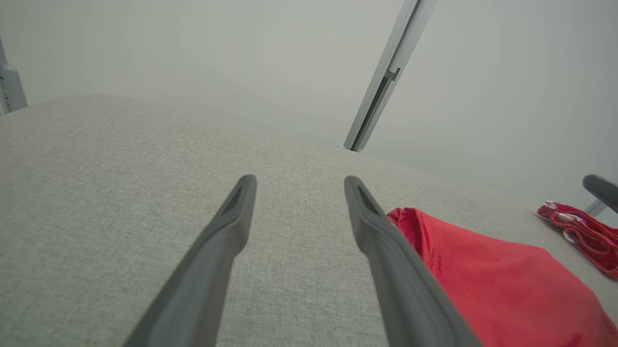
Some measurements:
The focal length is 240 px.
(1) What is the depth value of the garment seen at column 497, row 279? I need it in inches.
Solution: The garment seen at column 497, row 279 sits about 7.9 in away.
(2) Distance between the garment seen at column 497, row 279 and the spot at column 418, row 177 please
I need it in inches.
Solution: Best guess: 9.0 in.
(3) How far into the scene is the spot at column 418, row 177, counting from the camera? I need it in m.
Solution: Approximately 0.414 m.
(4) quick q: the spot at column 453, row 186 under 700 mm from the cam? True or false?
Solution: True
